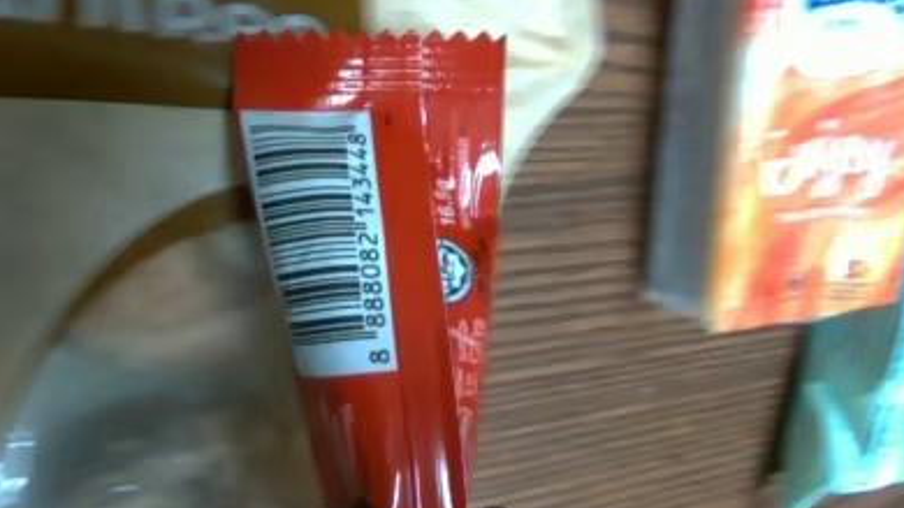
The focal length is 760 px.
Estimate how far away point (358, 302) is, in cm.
8.6
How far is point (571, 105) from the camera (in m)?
0.147
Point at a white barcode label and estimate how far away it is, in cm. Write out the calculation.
Pixel: (314, 154)
Edge pixels: (304, 111), (337, 374)
Span in pixels = sqrt((337 - 304)**2 + (374 - 111)**2) = 265 px
True span ~ 3.1 cm
Depth = focal length * true span / span in pixels = 760 * 3.1 / 265 = 8.9 cm
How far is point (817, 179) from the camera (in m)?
0.144
